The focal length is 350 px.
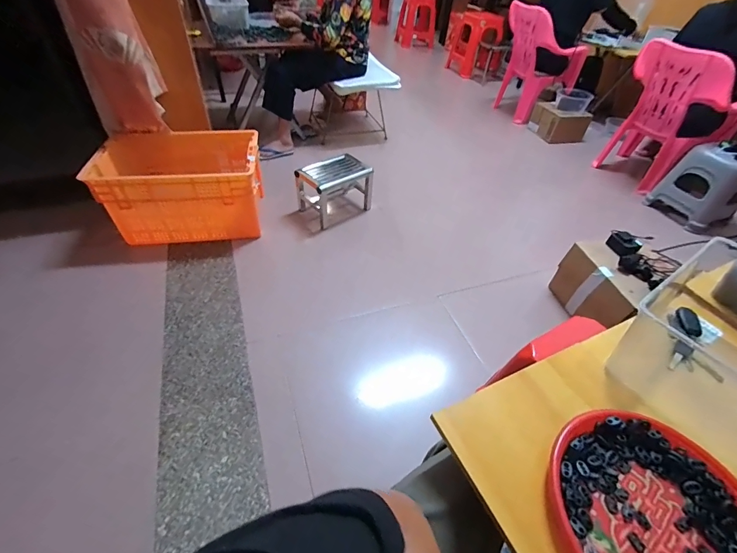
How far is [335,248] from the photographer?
59.31 inches

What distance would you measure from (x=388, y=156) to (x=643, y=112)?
4.620 ft

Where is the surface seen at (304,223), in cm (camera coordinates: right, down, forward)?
(-29.6, -24.6, 160.7)

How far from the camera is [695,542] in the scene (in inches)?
15.77

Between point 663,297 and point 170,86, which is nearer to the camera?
point 663,297

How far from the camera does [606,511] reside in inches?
16.49

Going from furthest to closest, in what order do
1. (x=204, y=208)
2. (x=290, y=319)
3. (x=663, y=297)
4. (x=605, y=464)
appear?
(x=204, y=208) → (x=290, y=319) → (x=663, y=297) → (x=605, y=464)

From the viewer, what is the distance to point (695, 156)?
67.19 inches

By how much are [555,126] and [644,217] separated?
0.943 metres

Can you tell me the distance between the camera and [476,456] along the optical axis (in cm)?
46.2

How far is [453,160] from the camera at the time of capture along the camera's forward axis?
2350 mm

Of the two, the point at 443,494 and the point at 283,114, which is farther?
the point at 283,114

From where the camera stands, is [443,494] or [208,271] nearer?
[443,494]

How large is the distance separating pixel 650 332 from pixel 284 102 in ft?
6.597

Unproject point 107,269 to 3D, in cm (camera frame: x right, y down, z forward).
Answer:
(-100.0, -2.6, 133.7)

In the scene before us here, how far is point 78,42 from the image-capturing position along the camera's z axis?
122.9 centimetres

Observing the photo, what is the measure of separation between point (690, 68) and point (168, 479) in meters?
2.593

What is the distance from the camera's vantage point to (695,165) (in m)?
1.692

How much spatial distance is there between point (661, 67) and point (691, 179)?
22.32 inches

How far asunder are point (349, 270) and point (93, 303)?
3.093 feet

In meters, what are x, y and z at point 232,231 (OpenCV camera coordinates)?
(-0.575, -0.189, 1.480)

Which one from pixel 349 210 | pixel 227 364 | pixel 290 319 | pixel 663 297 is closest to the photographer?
pixel 663 297

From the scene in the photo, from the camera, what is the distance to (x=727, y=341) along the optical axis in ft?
2.060
